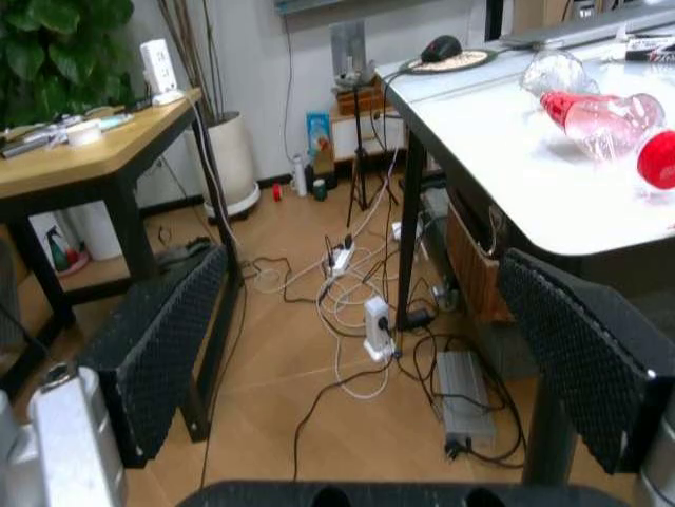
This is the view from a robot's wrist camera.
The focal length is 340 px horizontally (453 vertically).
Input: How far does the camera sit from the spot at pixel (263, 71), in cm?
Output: around 241 centimeters
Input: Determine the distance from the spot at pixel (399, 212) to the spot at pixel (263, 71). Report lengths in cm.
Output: around 124 centimeters
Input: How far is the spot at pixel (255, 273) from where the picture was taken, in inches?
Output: around 72 inches
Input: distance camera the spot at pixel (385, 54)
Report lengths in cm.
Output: around 244 centimeters
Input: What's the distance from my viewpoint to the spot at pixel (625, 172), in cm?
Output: around 28 centimeters
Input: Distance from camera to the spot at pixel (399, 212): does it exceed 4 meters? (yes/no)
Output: no
